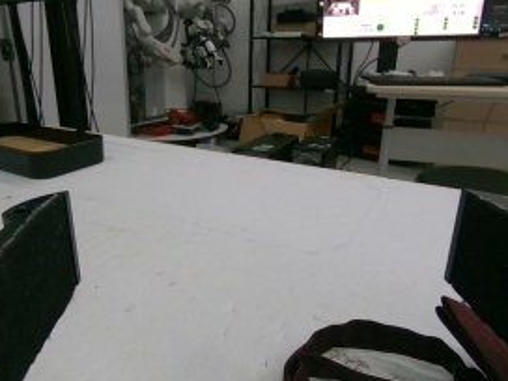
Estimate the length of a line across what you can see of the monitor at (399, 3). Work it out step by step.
True size ≈ 59.3 cm
Opposite edges: (318, 3), (484, 3)
Size in pixels = 484 − 318 = 166 px
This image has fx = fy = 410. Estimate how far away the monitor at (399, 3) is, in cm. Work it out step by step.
Distance = focal length × true size ÷ size in pixels = 410 × 59.3 ÷ 166 = 146.5 cm
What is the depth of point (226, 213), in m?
0.342
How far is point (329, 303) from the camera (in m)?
0.223
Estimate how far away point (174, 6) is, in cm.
296.3
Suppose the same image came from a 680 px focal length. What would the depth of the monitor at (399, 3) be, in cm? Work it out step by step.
Distance = focal length × true size ÷ size in pixels = 680 × 59.3 ÷ 166 = 242.9 cm
